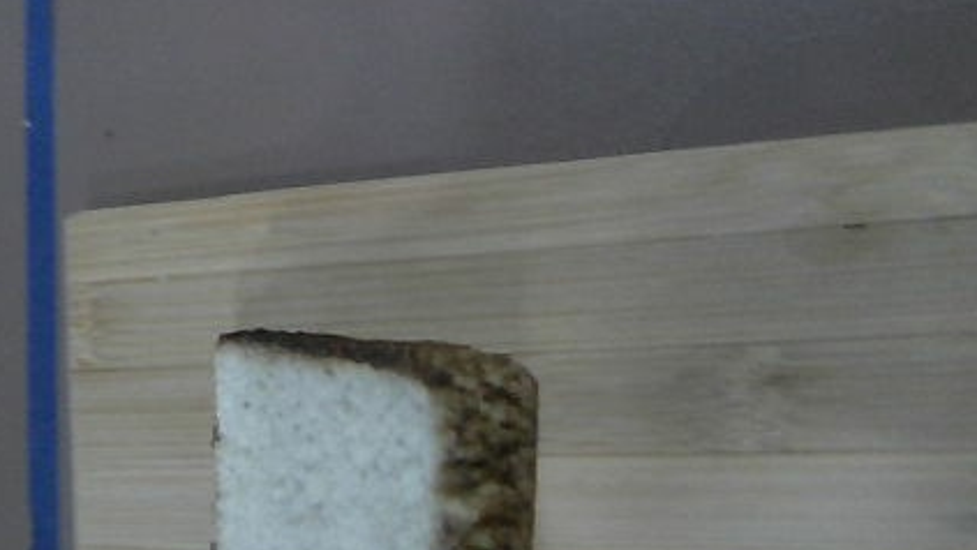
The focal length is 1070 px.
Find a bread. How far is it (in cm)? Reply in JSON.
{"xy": [373, 461], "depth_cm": 15.9}
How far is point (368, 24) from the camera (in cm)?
28.4
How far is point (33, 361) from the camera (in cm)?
30.8
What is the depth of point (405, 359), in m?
0.159
